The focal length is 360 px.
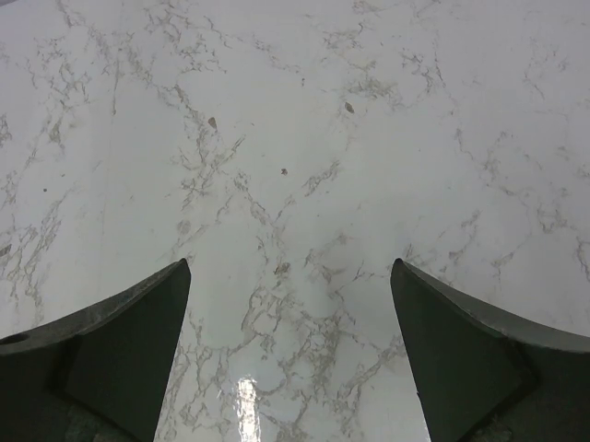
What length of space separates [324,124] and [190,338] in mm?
204

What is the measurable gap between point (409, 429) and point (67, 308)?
27.9cm

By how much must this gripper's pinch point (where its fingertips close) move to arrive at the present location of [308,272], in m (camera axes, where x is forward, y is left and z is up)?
(0.116, -0.013, -0.016)

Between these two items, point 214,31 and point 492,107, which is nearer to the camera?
point 492,107

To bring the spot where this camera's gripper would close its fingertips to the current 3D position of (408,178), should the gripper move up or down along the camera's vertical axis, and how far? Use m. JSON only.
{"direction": "up", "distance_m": 0.054}

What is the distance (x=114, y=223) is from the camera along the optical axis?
0.323 meters

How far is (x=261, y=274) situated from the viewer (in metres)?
0.273

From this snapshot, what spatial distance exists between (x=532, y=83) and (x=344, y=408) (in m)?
0.281

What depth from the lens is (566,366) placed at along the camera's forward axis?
0.055m

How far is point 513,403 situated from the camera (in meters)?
0.068

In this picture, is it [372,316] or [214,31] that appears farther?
[214,31]

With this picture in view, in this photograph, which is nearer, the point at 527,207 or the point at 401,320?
the point at 401,320

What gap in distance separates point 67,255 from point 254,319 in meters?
0.190

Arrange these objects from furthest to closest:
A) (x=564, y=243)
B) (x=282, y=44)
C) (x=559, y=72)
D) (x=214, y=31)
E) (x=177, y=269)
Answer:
(x=214, y=31) > (x=282, y=44) > (x=559, y=72) > (x=564, y=243) > (x=177, y=269)

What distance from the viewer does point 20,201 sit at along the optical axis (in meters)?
0.362

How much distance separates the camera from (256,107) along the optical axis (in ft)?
1.101

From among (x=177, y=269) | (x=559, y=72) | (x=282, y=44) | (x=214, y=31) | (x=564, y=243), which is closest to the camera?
(x=177, y=269)

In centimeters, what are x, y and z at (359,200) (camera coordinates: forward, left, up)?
(27.7, -5.0, 1.7)

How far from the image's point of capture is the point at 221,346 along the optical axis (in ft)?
0.850

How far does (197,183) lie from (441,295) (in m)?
0.254

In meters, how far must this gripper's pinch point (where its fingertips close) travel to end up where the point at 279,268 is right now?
0.123

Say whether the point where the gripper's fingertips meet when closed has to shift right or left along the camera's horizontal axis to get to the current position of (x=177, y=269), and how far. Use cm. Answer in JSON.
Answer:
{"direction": "left", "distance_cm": 4.2}

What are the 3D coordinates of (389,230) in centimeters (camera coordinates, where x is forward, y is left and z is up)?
(26.3, -7.0, -0.6)

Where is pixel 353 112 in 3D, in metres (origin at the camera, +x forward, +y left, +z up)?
(0.308, -0.052, 0.094)

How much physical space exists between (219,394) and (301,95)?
0.255 meters

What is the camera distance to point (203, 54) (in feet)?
1.247

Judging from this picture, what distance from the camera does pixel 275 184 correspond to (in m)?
0.299
